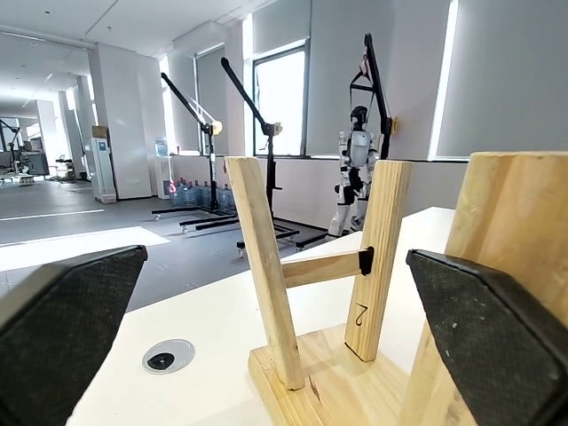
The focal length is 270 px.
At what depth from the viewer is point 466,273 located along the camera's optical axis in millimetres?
68

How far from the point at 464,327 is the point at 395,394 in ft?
0.702

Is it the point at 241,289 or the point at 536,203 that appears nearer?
the point at 536,203

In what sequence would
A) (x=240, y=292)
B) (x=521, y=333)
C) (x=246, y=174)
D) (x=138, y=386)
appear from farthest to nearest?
(x=240, y=292)
(x=138, y=386)
(x=246, y=174)
(x=521, y=333)

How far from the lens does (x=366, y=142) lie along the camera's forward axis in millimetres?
2095

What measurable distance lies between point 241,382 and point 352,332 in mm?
128

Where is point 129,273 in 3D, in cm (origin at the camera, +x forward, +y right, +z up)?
(8.6, -4.9, -1.3)

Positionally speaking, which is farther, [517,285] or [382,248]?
[382,248]

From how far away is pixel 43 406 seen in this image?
6.0 centimetres

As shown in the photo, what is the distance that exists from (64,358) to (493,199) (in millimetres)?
133

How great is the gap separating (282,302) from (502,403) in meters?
0.165

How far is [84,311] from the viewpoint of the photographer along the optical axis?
7.0cm

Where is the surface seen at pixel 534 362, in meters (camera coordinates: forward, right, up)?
(0.053, 0.050, -0.026)

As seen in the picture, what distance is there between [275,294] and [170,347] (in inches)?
7.78

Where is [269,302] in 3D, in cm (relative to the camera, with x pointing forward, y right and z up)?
(21.5, -1.2, -5.6)

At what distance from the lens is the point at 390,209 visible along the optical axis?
0.743 ft

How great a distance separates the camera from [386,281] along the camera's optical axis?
0.838 ft

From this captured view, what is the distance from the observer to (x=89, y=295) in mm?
71

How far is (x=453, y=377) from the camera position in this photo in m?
0.075

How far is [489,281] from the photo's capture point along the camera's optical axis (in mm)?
63

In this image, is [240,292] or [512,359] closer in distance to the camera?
[512,359]

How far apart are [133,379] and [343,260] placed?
25.2cm

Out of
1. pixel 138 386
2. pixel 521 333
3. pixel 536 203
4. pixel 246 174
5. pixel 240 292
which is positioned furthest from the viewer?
pixel 240 292
